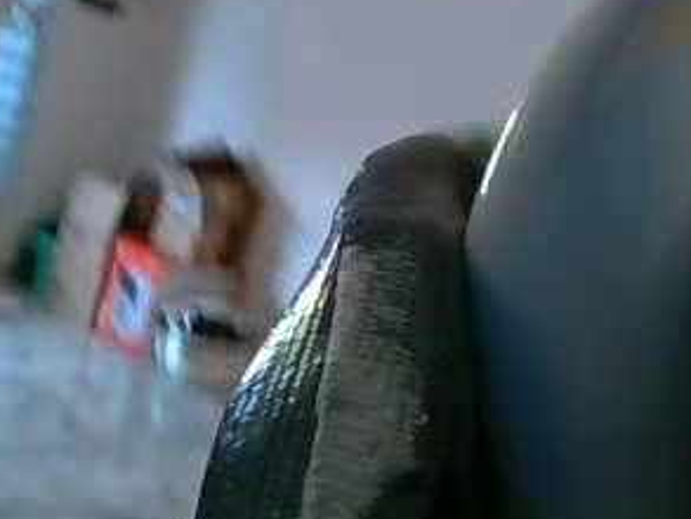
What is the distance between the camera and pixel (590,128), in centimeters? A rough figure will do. 6 centimeters
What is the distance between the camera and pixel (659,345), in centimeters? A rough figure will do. 7 centimeters
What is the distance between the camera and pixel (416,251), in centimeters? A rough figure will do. 7 centimeters
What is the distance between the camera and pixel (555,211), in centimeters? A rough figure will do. 7 centimeters
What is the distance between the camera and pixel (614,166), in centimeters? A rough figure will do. 6 centimeters
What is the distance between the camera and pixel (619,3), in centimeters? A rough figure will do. 6 centimeters
